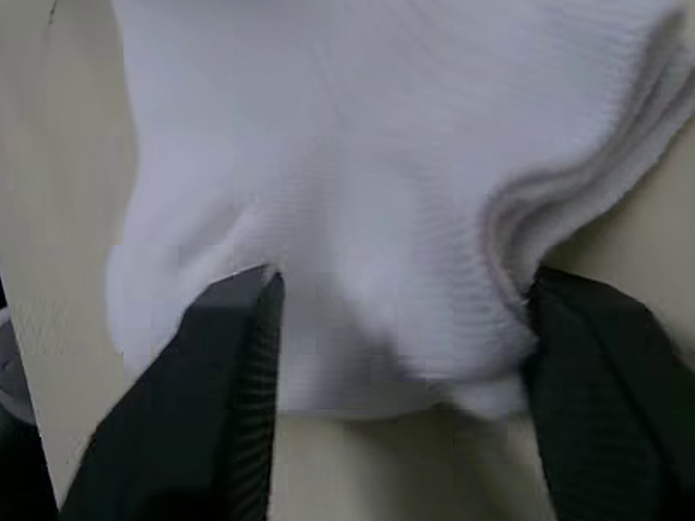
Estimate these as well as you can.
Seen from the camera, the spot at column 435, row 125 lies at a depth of 10 cm.
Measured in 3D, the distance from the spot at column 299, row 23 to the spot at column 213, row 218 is 4 cm.
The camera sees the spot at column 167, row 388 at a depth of 7 cm.
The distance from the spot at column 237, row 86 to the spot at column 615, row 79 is 7 cm.
